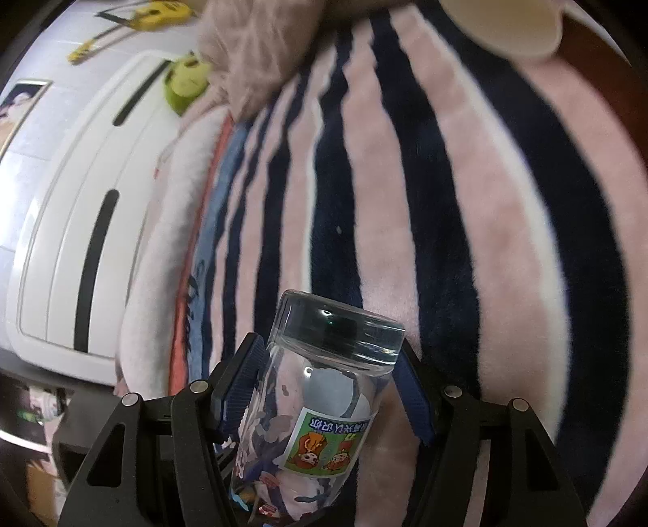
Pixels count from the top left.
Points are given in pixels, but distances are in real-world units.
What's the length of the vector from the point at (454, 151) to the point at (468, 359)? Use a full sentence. Going straight from the point at (454, 151) to the point at (468, 359) covers 10 centimetres.
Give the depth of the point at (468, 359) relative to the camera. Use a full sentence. From where the picture was taken, the point at (468, 359) is about 9 centimetres away.
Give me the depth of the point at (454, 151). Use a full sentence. The z-distance from the camera to the point at (454, 151) is 11 centimetres.
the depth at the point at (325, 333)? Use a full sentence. In this image, the depth of the point at (325, 333) is roughly 9 centimetres.
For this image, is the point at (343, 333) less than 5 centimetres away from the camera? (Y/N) N.
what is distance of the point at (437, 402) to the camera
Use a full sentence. The estimated depth of the point at (437, 402) from the camera is 7 centimetres.
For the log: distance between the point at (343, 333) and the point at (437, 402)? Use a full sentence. The direct distance between the point at (343, 333) and the point at (437, 402) works out to 4 centimetres.
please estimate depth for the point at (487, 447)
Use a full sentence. The camera is separated from the point at (487, 447) by 7 centimetres.
